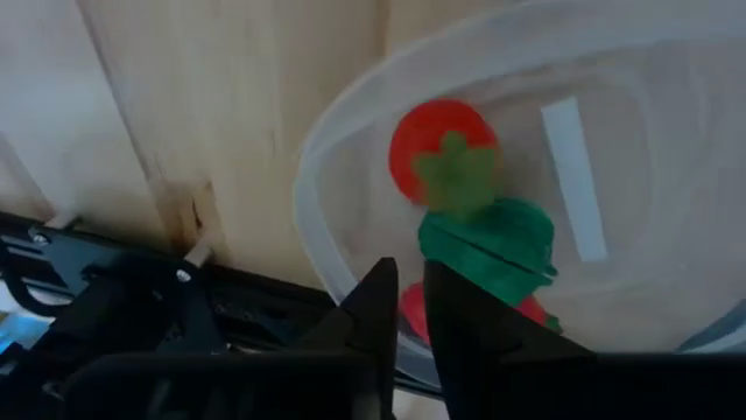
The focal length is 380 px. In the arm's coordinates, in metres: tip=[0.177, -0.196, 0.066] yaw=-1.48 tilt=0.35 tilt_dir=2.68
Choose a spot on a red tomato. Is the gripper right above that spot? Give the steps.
Red tomato: at (443, 147)
Where the gripper would land: (425, 190)
Error right in the image ≈ 0.004 m
Error up in the image ≈ 0.016 m
Image right, in the arm's axes = (cos(yaw), sin(yaw)) = (cos(-1.48), sin(-1.48)) = (0.091, -0.996)
Image up, in the arm's axes = (-sin(yaw), cos(yaw)) = (0.996, 0.091)
Move = error right × image right + error up × image up = 0.004 × (0.091, -0.996) + 0.016 × (0.996, 0.091) = (0.016, -0.003) m
Goal = tip + move = (0.177, -0.196) + (0.016, -0.003) = (0.193, -0.199) m
Length of the move = √(0.016² + (-0.003)²) = 0.016 m
Lined up (within 0.02 m)? 0.016 < 0.02, so yes
